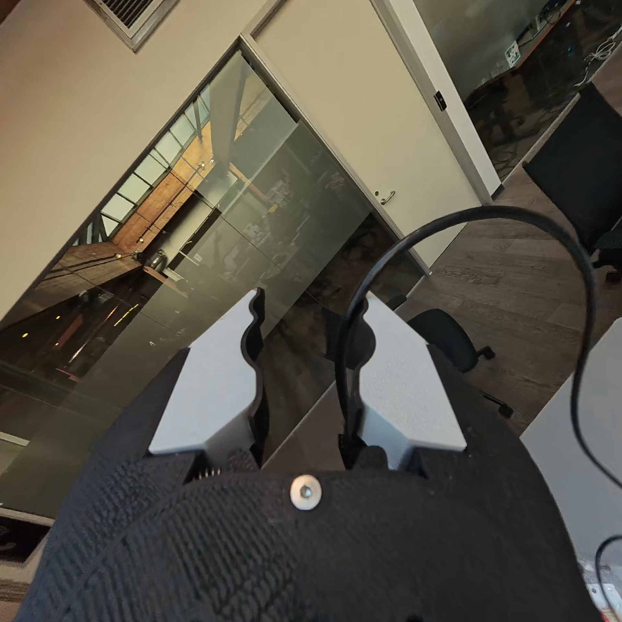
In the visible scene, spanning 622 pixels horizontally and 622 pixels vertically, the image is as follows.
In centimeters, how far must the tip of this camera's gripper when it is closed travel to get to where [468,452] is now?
11.0

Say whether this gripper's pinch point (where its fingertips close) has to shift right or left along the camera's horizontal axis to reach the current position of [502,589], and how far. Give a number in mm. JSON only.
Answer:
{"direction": "right", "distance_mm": 30}

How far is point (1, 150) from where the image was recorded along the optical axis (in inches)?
57.48

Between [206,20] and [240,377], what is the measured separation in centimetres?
241.3

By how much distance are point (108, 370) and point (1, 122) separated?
63.31 inches

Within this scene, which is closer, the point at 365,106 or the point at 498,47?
the point at 365,106

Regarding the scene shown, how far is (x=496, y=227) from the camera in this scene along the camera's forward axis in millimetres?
2429

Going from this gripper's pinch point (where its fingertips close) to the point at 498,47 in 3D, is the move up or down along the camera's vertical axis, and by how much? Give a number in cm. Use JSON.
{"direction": "up", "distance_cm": 230.8}

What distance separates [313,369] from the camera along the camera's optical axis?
3172mm

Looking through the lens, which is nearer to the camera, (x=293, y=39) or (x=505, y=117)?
(x=293, y=39)

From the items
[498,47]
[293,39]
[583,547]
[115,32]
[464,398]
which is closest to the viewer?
[464,398]

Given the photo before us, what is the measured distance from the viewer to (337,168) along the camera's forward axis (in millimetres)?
2147

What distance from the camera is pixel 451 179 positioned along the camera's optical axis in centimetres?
254.3

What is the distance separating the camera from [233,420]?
6.8 cm

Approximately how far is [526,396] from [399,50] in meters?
2.668

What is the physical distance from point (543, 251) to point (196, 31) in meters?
2.762

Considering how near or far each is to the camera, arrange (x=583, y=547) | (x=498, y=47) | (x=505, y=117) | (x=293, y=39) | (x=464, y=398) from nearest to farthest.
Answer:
(x=464, y=398) < (x=583, y=547) < (x=293, y=39) < (x=498, y=47) < (x=505, y=117)

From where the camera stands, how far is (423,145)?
2.353 metres

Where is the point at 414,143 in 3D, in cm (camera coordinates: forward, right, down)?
(231.9, 92.0, -148.7)

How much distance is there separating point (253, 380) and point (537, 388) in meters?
1.966

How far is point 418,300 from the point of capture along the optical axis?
259.5 cm

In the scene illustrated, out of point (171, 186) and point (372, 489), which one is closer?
point (372, 489)

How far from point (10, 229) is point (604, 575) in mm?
2855

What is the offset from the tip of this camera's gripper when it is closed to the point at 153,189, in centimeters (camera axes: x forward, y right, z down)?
(165.9, -109.0, -83.4)

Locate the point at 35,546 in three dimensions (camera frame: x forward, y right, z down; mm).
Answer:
(2681, -2834, 2415)

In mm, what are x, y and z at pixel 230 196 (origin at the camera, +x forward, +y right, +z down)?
(1962, -603, -861)

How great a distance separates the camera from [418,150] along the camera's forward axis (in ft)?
7.700
